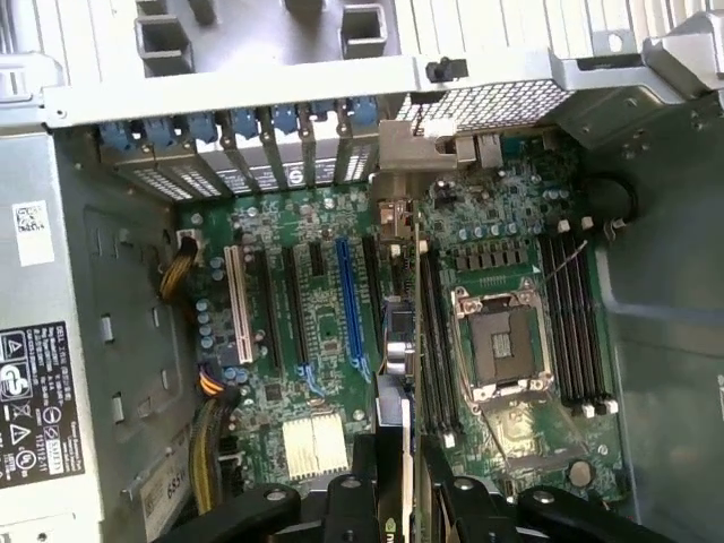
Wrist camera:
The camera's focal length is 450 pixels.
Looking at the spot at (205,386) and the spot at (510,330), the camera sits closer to the spot at (205,386).
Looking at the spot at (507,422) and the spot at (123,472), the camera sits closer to the spot at (123,472).
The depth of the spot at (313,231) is 35 centimetres.
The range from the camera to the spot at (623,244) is 34 centimetres.
